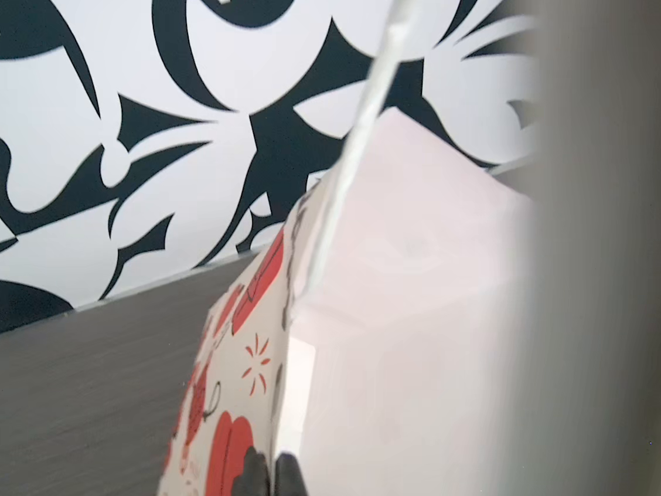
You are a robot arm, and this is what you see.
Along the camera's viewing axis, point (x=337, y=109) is 521 mm out.
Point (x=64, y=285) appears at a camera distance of 514 mm.
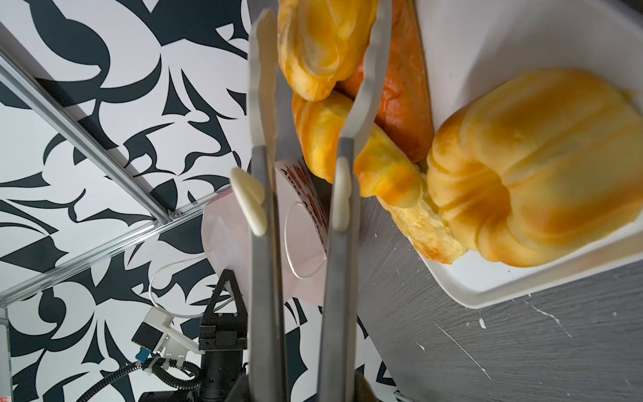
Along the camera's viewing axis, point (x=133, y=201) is 786 mm out.
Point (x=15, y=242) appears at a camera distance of 679 mm.
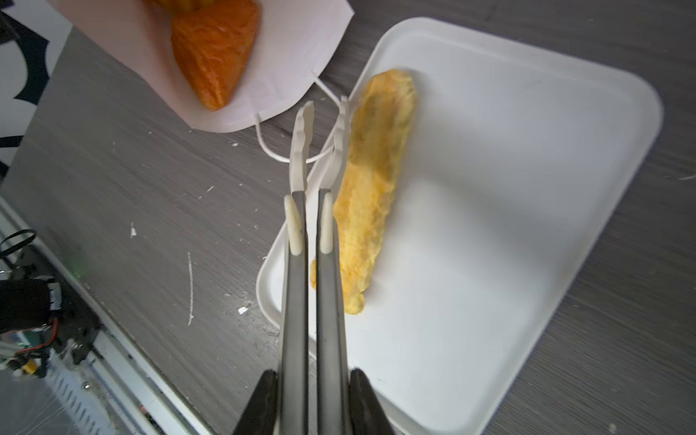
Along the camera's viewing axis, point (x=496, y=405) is 230 mm out.
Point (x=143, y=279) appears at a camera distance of 319 mm.
